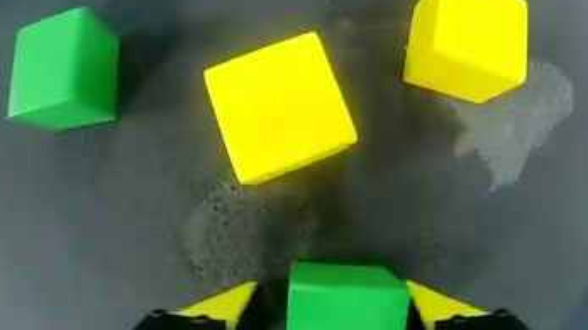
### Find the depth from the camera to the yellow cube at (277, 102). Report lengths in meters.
0.078

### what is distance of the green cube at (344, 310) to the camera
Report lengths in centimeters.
7.9

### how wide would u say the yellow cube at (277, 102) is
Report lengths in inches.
1.1

